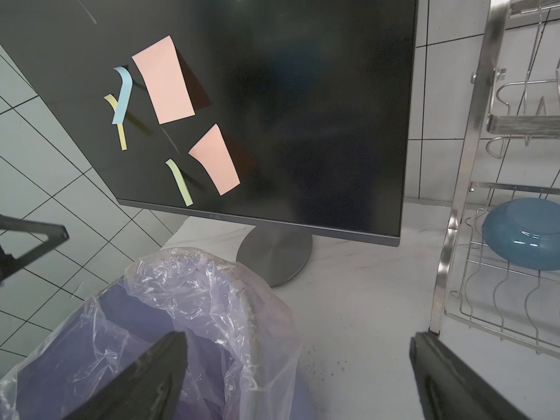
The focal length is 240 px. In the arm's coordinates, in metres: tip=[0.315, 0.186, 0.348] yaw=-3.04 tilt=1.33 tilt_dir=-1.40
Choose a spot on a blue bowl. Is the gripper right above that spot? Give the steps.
Blue bowl: pixel (534, 238)
Going straight down, the gripper lands: below the picture
Gap right in the picture ~ 0.274 m
Gap up in the picture ~ 0.189 m
Picture right, in the arm's axes = (cos(yaw), sin(yaw)) = (cos(-3.04), sin(-3.04)) = (-0.995, -0.101)
Picture up, in the arm's axes = (-sin(yaw), cos(yaw)) = (0.101, -0.995)
Move = gap right * picture right + gap up * picture up = 0.274 * (-0.995, -0.101) + 0.189 * (0.101, -0.995) = (-0.254, -0.216) m
Goal = tip + move = (0.315, 0.186) + (-0.254, -0.216) = (0.061, -0.030) m
Distance to move = sqrt((-0.254)**2 + (-0.216)**2) = 0.333 m
Lined up (within 0.02 m)? 0.333 >= 0.02, so no
